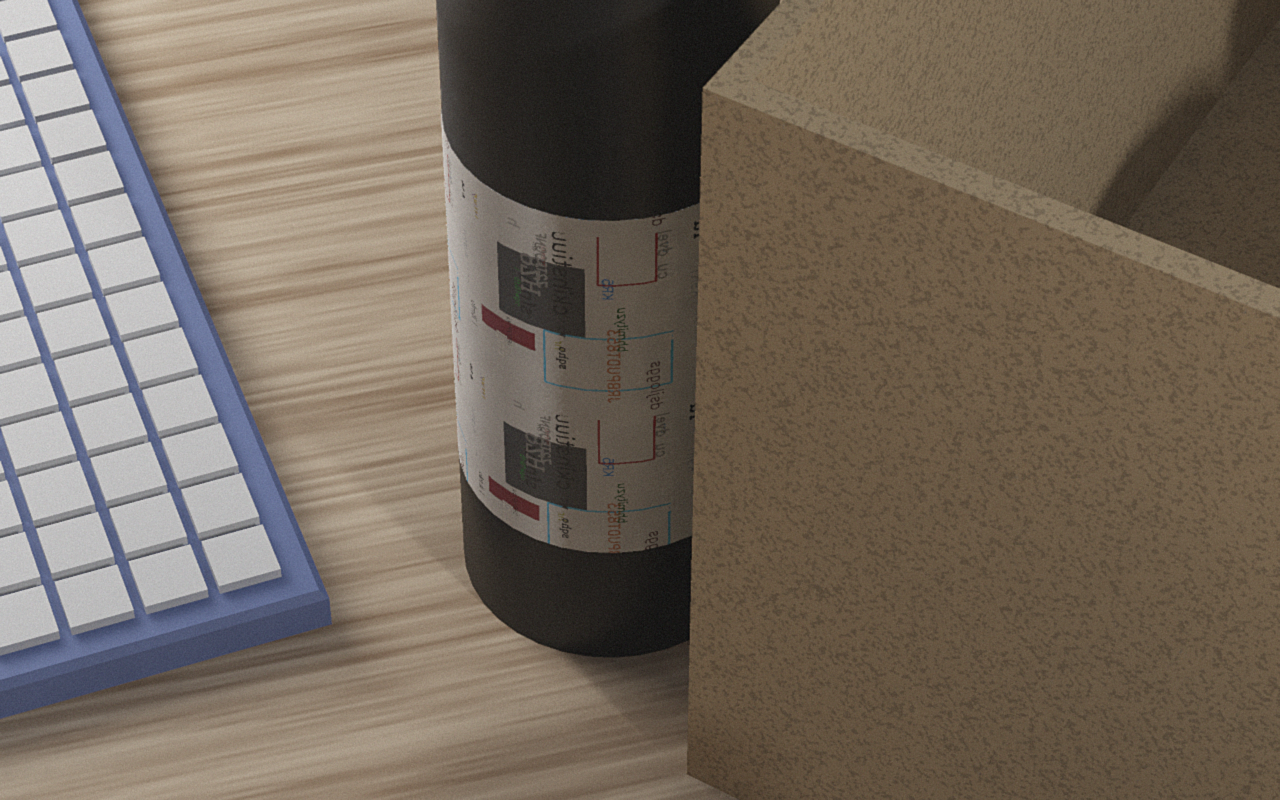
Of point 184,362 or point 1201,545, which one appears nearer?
point 1201,545

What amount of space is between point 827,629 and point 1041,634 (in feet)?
0.19

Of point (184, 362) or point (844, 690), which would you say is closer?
point (844, 690)

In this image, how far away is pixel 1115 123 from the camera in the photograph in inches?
35.38

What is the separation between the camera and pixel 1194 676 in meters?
0.69

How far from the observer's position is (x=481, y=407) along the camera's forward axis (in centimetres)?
79.8

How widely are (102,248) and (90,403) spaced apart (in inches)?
2.22

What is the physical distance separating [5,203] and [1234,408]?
16.51 inches

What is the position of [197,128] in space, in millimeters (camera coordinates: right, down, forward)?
(-130, -80, 980)

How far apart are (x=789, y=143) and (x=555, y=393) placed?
0.14 metres

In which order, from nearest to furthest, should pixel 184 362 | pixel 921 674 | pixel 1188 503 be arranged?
pixel 1188 503 < pixel 921 674 < pixel 184 362

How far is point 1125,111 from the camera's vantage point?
0.90 meters

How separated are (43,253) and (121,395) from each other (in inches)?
2.28

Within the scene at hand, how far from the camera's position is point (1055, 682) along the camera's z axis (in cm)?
71.6

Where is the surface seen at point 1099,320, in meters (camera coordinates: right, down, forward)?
(0.088, -0.015, 0.639)

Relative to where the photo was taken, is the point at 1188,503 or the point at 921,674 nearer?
the point at 1188,503

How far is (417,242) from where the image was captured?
0.95 metres

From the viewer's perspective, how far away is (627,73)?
70.6cm

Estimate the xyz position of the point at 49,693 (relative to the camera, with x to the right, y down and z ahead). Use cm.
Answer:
(-14.6, 7.2, 82.4)

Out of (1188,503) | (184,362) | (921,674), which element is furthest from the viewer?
(184,362)

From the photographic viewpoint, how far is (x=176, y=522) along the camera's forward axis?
0.85 metres

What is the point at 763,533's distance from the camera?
0.74m

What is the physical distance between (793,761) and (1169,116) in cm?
25.5
